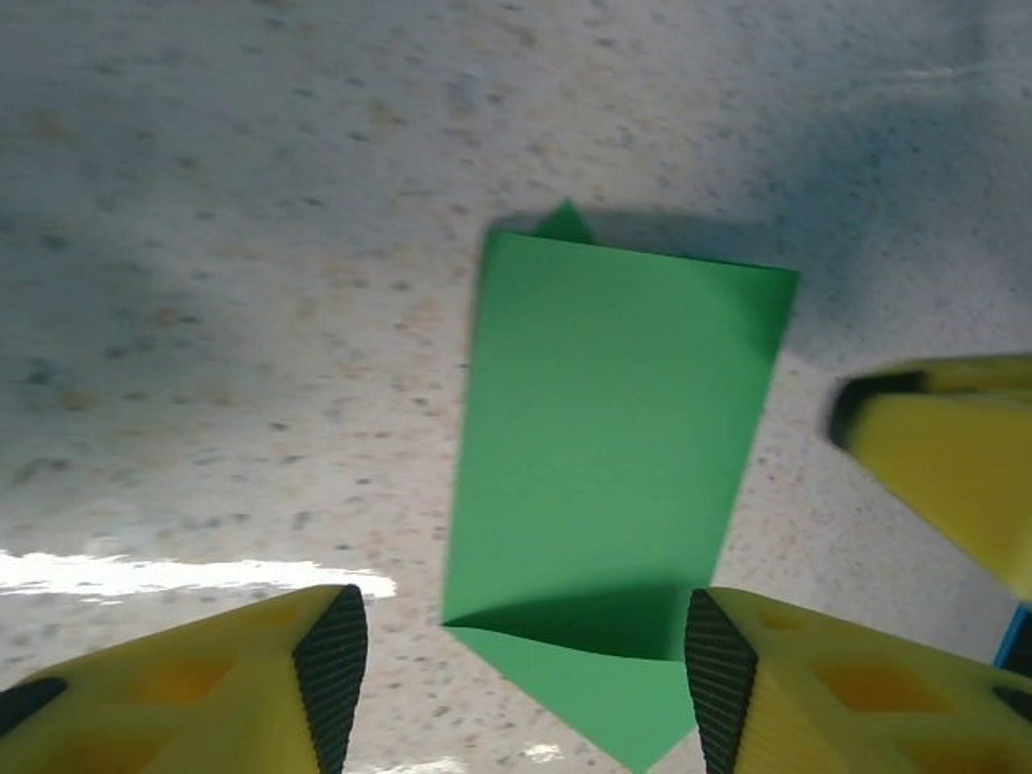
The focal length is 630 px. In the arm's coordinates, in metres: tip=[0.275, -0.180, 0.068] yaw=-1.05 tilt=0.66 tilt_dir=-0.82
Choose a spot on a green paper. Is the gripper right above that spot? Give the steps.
Green paper: pixel (621, 370)
Going straight down, the gripper lands at: (364, 472)
Error right in the image: about 0.068 m
Error up in the image: about 0.013 m
Image right, in the arm's axes = (cos(yaw), sin(yaw)) = (cos(-1.05), sin(-1.05)) = (0.498, -0.867)
Image up, in the arm's axes = (-sin(yaw), cos(yaw)) = (0.867, 0.498)
Move = error right * image right + error up * image up = 0.068 * (0.498, -0.867) + 0.013 * (0.867, 0.498) = (0.045, -0.052) m
Target = tip + move = (0.275, -0.180) + (0.045, -0.052) = (0.320, -0.232) m
Distance to move = sqrt(0.045^2 + (-0.052)^2) = 0.069 m
Lined up (within 0.02 m)? 0.069 >= 0.02, so no
